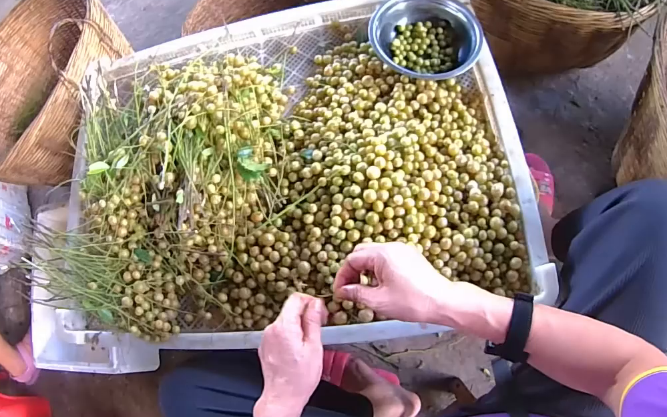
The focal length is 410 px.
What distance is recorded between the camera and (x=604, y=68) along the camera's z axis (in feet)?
2.960

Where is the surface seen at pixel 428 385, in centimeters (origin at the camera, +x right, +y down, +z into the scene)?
(20.7, 38.2, 80.8)

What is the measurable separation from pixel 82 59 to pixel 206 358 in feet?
2.182

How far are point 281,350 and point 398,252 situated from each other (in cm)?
16.0

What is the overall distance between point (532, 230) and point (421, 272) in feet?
0.731

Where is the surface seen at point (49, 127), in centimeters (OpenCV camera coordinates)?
(-61.0, -16.5, 72.0)

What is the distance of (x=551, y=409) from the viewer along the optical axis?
1.223ft

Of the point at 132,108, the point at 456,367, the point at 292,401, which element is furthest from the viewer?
the point at 456,367

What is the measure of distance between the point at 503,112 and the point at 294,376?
47.1 cm

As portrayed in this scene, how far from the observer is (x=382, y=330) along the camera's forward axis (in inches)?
20.94

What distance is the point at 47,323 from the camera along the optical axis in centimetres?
86.1

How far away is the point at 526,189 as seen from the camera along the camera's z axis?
0.546 meters

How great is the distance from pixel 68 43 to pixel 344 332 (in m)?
1.249

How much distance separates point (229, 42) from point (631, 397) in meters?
0.815

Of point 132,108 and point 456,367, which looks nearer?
point 132,108

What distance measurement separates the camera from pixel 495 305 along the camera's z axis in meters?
0.380

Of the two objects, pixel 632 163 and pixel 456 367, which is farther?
pixel 456 367

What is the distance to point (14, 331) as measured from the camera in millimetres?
995

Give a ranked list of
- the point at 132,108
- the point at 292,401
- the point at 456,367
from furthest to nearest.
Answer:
the point at 456,367, the point at 132,108, the point at 292,401

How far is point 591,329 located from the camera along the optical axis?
33.3 centimetres

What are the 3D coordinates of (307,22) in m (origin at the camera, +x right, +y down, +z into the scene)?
(-0.045, -0.347, 0.713)

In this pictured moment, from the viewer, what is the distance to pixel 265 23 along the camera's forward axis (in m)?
0.728
